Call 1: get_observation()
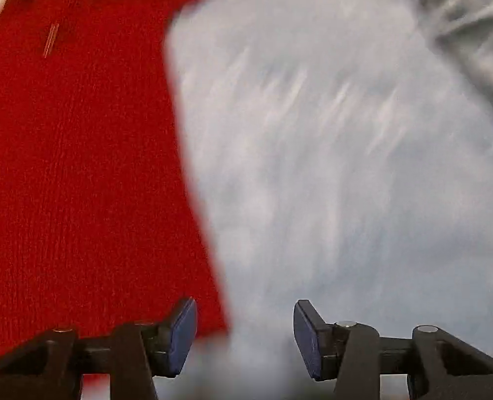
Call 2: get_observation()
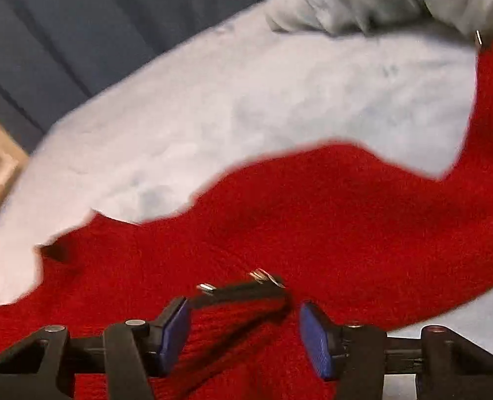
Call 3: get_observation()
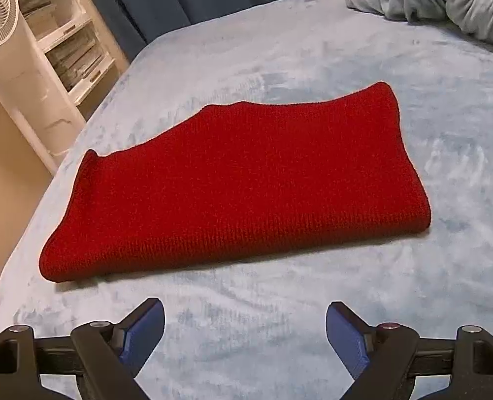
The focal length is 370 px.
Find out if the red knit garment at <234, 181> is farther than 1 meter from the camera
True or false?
False

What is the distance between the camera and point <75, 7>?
The depth of point <75, 7> is 1.399 meters.

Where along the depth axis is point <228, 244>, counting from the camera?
The distance between the camera and point <228, 244> comes out to 0.420 meters.

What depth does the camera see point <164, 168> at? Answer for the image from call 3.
Looking through the camera, point <164, 168> is about 0.581 meters away.

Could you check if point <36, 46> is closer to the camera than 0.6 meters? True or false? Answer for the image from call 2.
False

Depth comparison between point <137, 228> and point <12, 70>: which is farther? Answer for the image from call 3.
Measured from the camera, the farther of point <137, 228> and point <12, 70> is point <12, 70>.

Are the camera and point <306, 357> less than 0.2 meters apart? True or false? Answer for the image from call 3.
False

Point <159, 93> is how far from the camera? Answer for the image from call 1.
From the lens, point <159, 93> is about 0.363 meters away.

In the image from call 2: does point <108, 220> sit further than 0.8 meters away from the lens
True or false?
False

